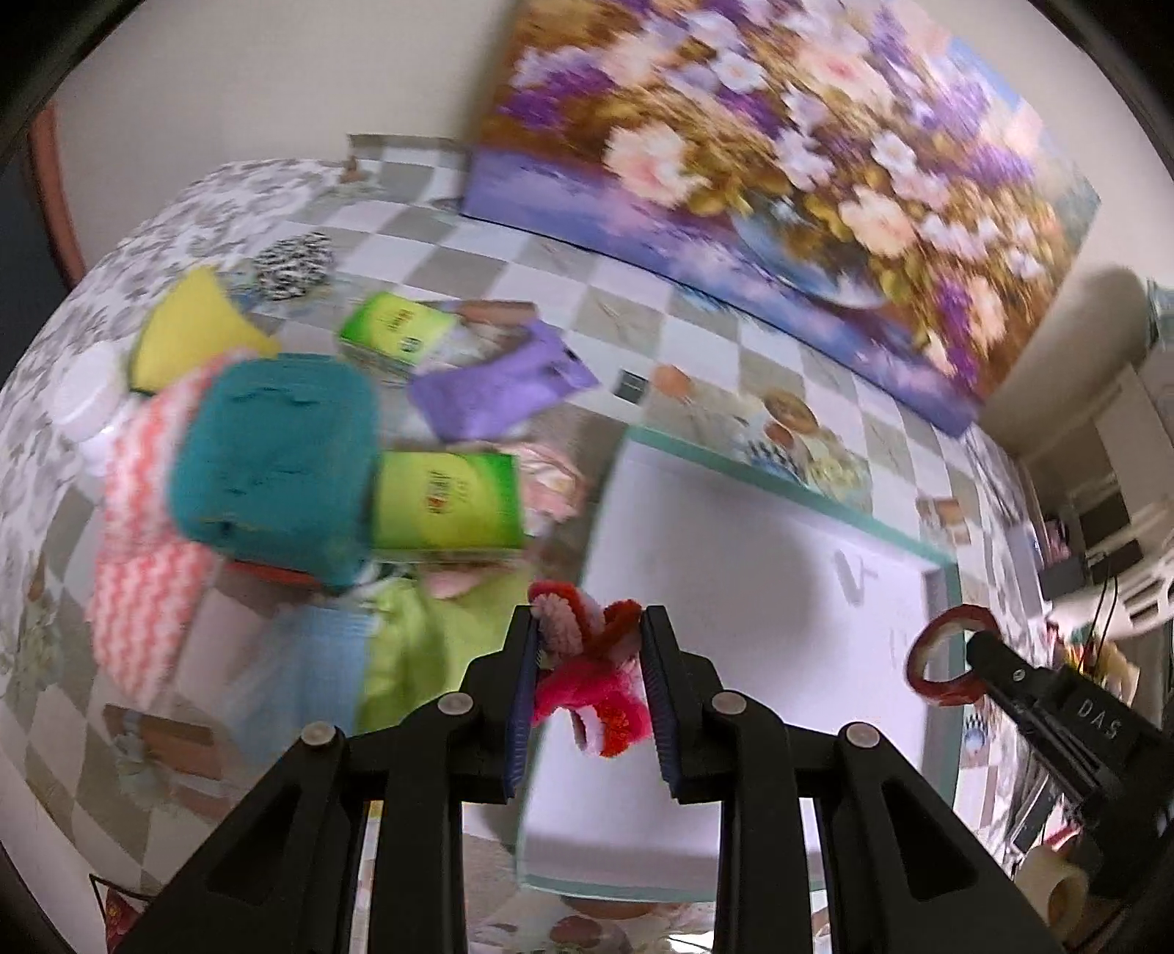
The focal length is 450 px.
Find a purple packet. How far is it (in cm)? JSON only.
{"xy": [475, 402], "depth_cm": 23.4}
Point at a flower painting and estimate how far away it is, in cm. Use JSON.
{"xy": [825, 166], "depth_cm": 25.8}
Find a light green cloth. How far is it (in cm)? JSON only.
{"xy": [425, 641], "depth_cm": 17.8}
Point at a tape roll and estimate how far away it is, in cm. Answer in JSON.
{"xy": [963, 617], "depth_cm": 15.8}
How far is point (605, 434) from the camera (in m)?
0.27
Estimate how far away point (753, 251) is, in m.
0.33
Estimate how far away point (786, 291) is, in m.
0.35
